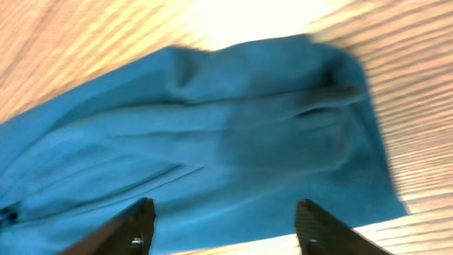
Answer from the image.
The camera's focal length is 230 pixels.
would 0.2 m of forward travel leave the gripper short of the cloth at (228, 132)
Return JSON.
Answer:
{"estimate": false}
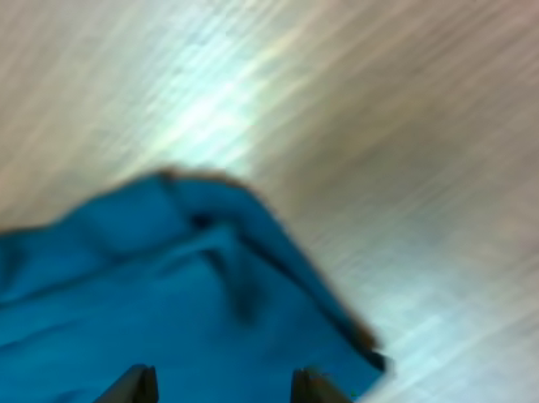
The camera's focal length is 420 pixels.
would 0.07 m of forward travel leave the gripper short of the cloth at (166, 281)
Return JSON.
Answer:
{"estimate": true}
